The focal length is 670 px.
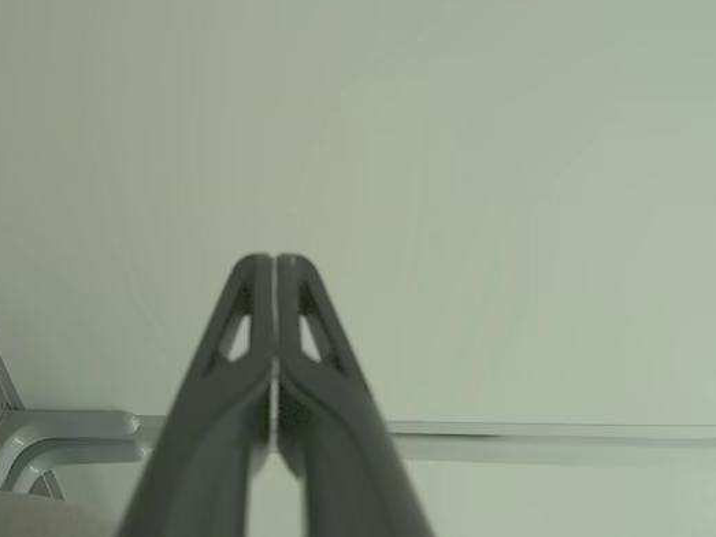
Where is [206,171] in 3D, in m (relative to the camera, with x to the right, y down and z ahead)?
(-0.146, -0.096, 0.639)

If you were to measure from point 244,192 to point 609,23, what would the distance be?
347 mm

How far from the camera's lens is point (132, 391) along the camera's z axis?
856 millimetres

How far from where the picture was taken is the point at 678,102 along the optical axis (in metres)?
0.59

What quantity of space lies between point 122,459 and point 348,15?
0.71 meters

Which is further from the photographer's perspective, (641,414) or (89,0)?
(641,414)

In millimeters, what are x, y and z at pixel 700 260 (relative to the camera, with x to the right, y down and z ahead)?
(336, -10, 712)

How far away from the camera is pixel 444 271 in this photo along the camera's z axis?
2.383 feet

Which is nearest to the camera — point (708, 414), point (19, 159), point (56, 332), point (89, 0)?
point (89, 0)

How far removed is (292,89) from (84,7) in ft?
0.63

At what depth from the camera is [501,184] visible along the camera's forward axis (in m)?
0.65

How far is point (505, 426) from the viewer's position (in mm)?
908

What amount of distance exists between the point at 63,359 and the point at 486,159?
0.57 meters

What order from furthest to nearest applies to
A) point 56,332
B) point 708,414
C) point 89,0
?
point 708,414 → point 56,332 → point 89,0

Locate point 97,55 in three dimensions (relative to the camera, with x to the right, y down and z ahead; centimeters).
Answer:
(-22.7, -19.0, 55.5)

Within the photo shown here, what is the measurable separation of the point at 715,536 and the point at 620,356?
1.445ft

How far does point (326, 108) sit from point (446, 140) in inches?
4.46

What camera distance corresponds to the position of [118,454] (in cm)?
93.0

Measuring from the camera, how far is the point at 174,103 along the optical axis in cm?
58.9

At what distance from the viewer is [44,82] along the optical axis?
0.57 meters

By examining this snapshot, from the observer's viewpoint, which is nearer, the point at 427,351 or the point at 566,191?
the point at 566,191

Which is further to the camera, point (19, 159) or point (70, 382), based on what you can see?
point (70, 382)

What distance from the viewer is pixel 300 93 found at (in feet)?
1.92
